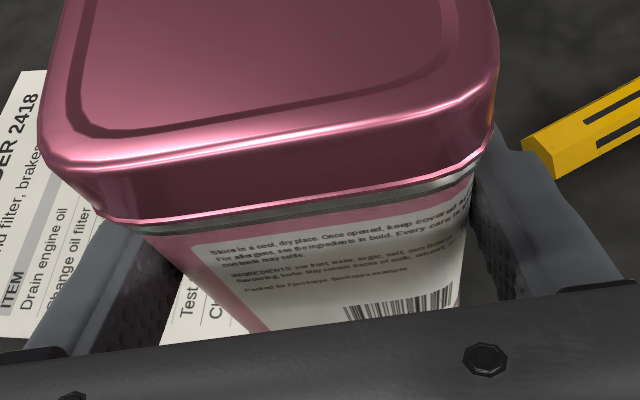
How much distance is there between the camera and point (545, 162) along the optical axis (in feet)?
0.911

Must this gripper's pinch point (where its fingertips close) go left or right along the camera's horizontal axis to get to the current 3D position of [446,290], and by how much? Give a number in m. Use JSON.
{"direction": "right", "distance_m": 0.035}

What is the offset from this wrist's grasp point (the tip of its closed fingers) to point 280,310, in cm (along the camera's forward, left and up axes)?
(-1.1, 1.0, -4.1)

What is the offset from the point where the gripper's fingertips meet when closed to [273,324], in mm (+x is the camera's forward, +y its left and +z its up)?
(0, 13, -48)

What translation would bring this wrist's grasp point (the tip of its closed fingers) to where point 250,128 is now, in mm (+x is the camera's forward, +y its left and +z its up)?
(-76, 10, -1)

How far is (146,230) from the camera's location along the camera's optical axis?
0.097 meters

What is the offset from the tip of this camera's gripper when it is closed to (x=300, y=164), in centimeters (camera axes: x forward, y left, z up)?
(-7.3, 0.3, -0.6)

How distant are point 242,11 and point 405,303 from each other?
90mm

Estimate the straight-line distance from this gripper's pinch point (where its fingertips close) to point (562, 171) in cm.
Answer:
17.7

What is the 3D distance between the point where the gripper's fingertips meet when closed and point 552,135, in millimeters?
174

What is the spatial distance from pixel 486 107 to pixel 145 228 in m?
0.064

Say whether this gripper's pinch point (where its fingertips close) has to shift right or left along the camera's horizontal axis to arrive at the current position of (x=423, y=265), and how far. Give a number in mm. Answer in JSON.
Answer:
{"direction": "right", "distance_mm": 25}

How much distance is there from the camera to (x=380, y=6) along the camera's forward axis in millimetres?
85

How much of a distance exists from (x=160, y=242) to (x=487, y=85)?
0.224 feet

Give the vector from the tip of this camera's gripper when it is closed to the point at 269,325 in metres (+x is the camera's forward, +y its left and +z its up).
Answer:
(0.001, 0.014, -0.048)

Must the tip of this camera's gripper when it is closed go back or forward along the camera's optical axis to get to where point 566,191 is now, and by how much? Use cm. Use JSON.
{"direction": "forward", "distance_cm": 13.3}

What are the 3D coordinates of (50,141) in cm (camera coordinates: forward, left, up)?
(8.2, 4.3, 0.9)

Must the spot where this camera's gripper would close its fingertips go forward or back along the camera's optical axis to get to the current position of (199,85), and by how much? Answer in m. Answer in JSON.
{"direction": "back", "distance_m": 0.069}

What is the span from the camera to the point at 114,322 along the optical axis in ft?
0.324

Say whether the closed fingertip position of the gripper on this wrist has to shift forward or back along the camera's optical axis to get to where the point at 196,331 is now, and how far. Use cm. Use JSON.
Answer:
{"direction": "forward", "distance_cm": 13.2}
